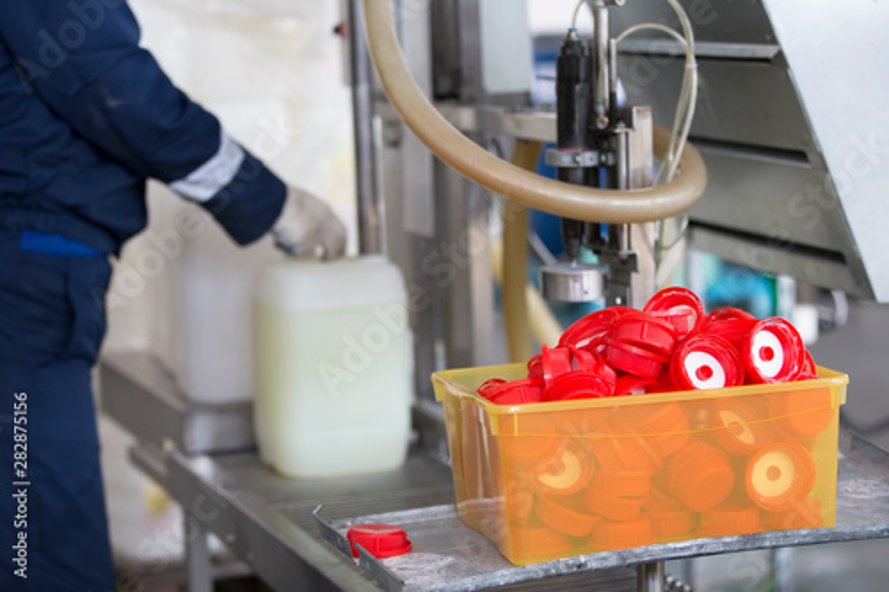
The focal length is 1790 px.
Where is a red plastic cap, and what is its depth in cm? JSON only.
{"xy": [578, 386], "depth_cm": 158.0}
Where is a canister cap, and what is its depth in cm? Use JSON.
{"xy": [592, 328], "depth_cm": 169.0}
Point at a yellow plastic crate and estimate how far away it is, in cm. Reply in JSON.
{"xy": [639, 464], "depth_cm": 157.6}
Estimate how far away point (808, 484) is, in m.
1.601
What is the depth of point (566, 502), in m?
1.575
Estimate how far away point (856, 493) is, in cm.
173.7
